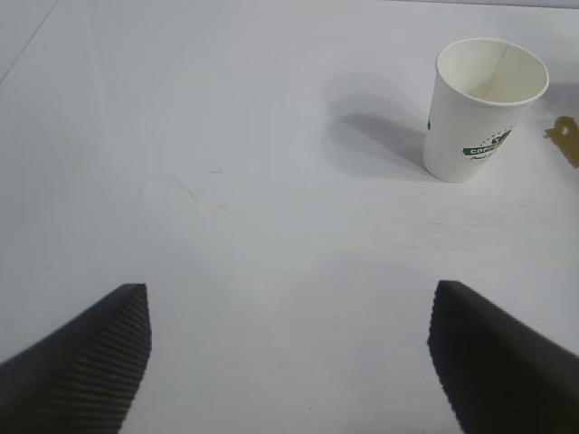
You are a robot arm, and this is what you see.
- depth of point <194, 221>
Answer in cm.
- 41.9cm.
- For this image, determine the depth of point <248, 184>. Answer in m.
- 0.446m.
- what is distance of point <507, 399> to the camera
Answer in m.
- 0.087m.
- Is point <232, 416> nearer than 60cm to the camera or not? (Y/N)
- Y.
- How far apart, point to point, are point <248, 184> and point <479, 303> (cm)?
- 35.3cm.
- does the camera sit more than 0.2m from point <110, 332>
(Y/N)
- N.
